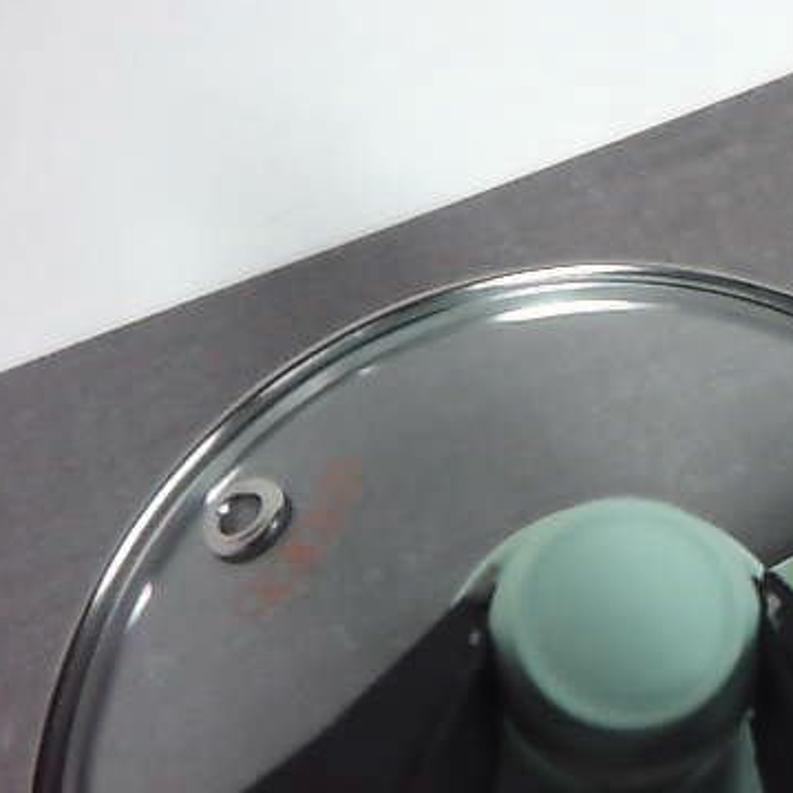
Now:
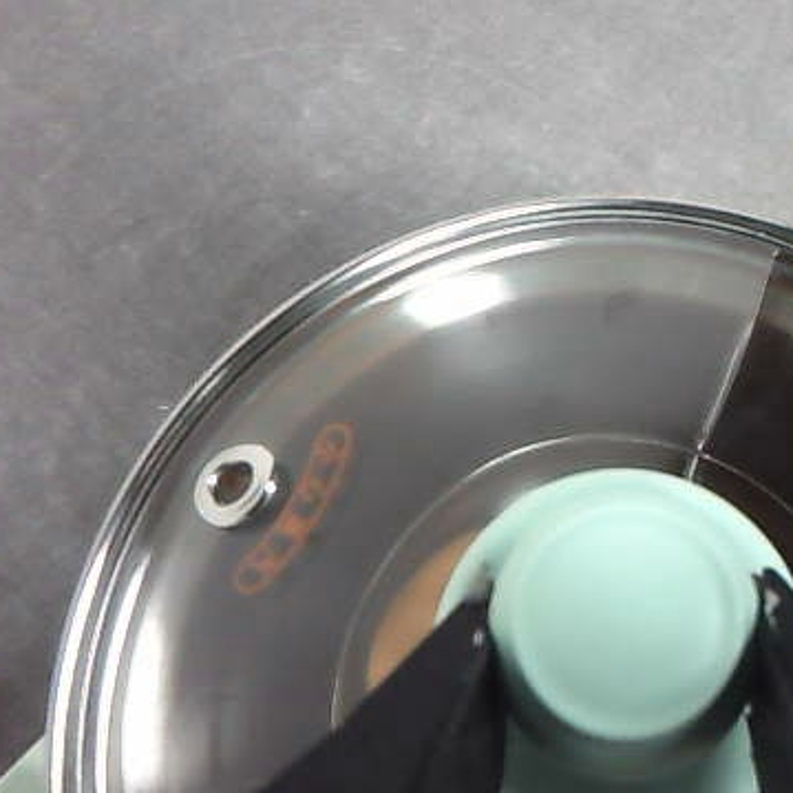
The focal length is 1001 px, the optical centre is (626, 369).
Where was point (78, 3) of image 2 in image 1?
[722, 226]
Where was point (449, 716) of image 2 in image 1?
on the gripper
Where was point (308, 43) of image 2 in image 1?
out of view
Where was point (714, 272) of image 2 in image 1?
out of view
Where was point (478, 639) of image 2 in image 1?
on the gripper
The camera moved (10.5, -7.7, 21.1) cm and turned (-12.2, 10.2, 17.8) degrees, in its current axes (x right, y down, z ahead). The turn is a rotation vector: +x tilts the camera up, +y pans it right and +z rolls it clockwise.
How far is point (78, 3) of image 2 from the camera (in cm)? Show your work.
Match in image 1: (722, 226)
Lens distortion: small
Corrected for the turn = (722, 226) rotated by (12.2, -10.2, -17.8) degrees = (460, 4)
Shift in x = 460 − 78 = 382 px
Pixels from centre = 460 − 626 = -166 px
Depth = (focal length × move right − pixels from centre × move ahead) / shift = (1001 × 10.5 − (-166) × 21.1) / 382 = (10510.5 − (-3502.6)) / 382 = 14013.1 / 382 = 36.7 cm
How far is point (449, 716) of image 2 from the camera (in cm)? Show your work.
Match in image 1: it moves with the camera, so can't triangulate
Estimated depth ≈ 9.1 cm
